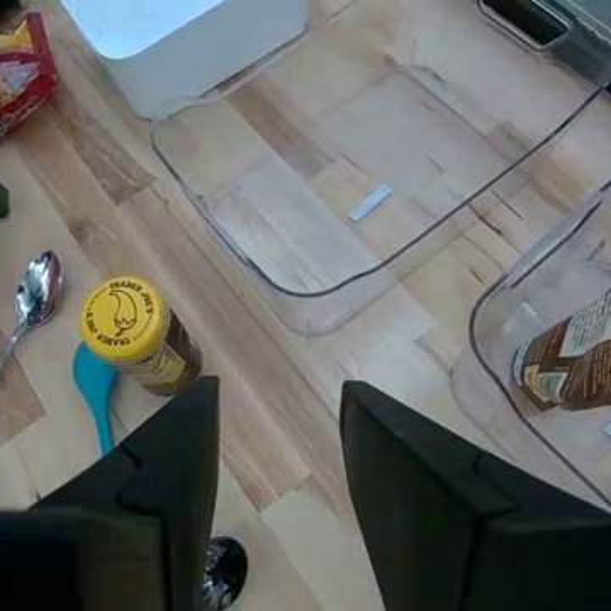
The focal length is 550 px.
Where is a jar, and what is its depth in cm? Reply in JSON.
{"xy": [134, 333], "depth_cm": 29.8}
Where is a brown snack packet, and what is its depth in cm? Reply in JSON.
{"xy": [579, 364], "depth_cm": 29.1}
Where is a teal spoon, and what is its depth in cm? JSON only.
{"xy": [92, 374], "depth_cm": 39.7}
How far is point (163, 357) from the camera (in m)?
0.329
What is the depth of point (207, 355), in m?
0.403
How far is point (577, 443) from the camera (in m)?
0.344
